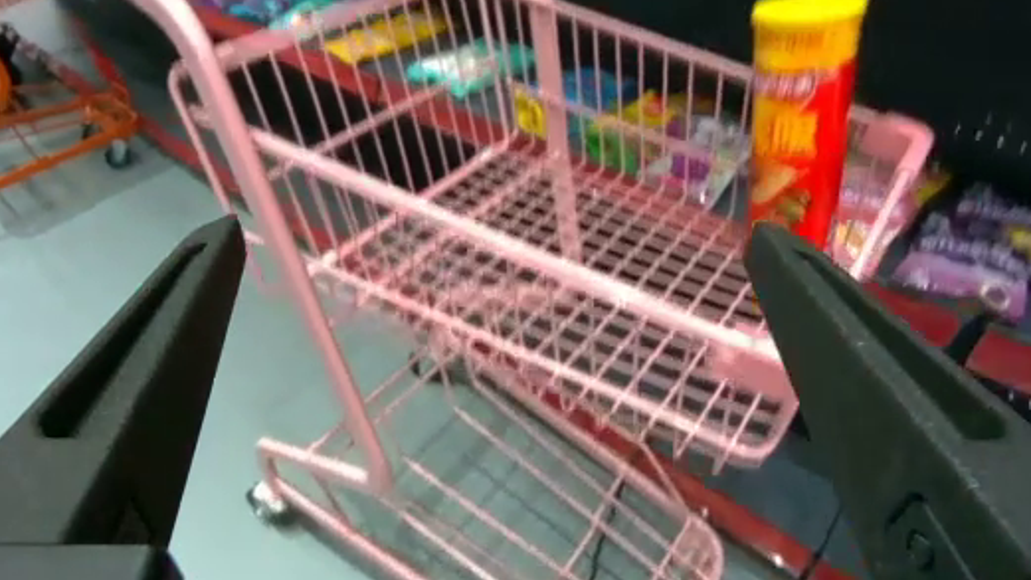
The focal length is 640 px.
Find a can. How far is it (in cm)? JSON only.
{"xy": [804, 101], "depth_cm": 43.2}
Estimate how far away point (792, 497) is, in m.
0.93
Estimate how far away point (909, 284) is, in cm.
64.4
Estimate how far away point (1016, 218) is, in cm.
71.0
